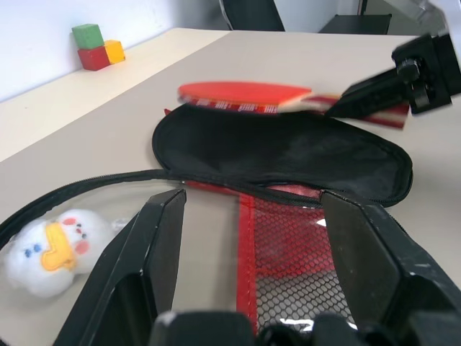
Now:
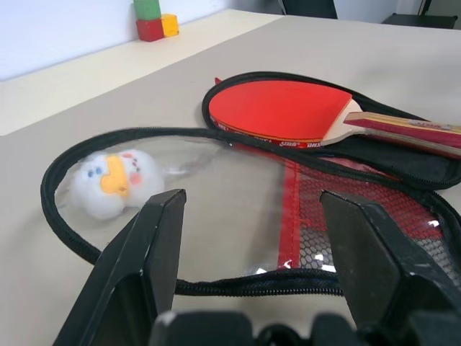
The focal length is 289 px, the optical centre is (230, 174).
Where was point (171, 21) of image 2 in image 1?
[116, 48]
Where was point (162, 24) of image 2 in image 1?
[106, 52]
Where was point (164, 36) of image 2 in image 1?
[110, 63]
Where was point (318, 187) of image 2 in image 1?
[273, 222]
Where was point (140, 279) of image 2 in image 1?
on the gripper
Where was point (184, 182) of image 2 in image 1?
hidden
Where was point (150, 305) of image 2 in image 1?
on the gripper
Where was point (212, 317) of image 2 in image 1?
on the gripper
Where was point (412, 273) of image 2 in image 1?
on the gripper
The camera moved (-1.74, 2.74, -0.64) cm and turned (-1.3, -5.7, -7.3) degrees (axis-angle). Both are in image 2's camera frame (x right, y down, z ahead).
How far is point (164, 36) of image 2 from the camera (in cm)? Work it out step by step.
Match in image 1: (110, 63)
Lens distortion: small
Without the rotation = (110, 63) rotated by (1.3, 5.7, 7.3) degrees = (156, 47)
Parallax in y = 47 − 36 = 11 px
Pixels from centre = 47 − 174 = -127 px
Depth = (focal length × move down − pixels from centre × move ahead) ÷ parallax = (289 × 2.74 − (-127) × (-0.64)) ÷ 11 = (791.86 − 81.28) ÷ 11 = 710.58 ÷ 11 = 64.6 cm
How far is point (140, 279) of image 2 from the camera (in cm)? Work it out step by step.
Match in image 1: it moves with the camera, so can't triangulate
Estimated depth ≈ 6.1 cm
